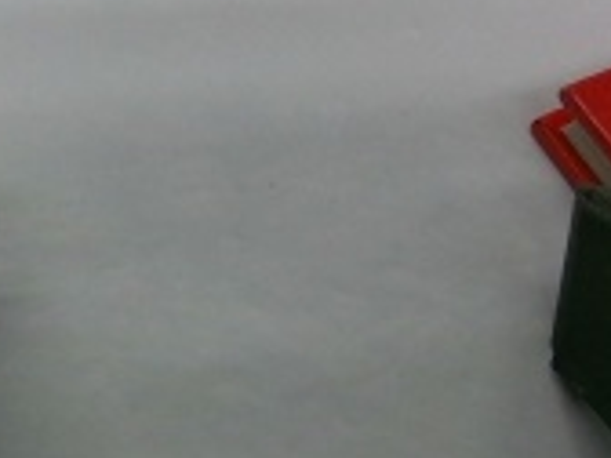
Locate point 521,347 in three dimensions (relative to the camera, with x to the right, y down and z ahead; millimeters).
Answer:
(27, 15, 108)

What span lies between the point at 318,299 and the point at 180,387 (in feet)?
0.071

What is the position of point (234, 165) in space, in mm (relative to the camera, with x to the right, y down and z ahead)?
(-11, -9, 115)

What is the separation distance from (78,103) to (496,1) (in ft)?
0.234

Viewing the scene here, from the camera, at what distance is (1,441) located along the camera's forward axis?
0.094 m

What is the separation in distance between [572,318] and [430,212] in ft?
0.098

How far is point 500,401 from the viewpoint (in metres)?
0.104

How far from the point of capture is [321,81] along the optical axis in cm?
12.4

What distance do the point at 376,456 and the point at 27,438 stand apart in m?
0.043

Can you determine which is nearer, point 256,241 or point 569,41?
point 256,241

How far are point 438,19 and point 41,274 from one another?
0.076 metres

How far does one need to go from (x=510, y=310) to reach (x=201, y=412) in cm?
4.3

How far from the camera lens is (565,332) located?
0.100m

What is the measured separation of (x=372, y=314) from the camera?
10.7cm

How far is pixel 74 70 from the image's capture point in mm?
120

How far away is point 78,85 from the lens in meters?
0.119

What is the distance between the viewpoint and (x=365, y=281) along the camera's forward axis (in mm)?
109

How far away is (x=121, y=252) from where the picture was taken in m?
0.107

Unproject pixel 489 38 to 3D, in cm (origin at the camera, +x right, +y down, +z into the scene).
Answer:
(2.9, -3.1, 13.1)

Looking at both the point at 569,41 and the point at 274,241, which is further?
the point at 569,41
